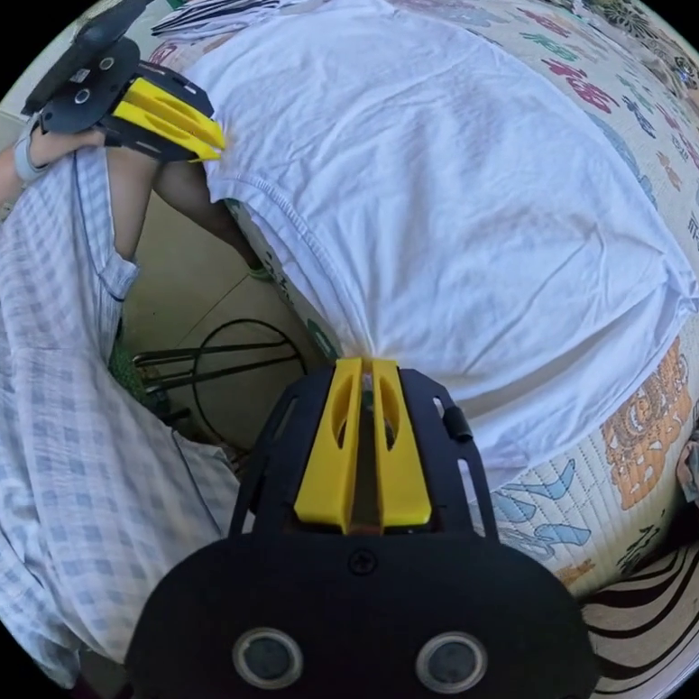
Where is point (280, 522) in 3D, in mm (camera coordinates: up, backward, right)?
(-44, -54, -18)

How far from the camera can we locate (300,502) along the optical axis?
5.9 cm

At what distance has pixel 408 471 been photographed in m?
0.07

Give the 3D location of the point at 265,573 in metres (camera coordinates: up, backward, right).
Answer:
(-0.047, -0.039, -0.019)

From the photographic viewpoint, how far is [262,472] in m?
0.07

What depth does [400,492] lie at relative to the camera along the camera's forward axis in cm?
6.0

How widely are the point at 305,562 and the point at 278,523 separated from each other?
0.049 feet

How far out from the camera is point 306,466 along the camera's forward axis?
0.07m

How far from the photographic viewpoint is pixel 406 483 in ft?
0.20

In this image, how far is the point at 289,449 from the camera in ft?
0.24

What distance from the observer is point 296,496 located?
61mm

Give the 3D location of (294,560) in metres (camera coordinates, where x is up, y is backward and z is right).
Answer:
(-0.045, -0.042, -0.012)

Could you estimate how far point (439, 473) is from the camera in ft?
0.21
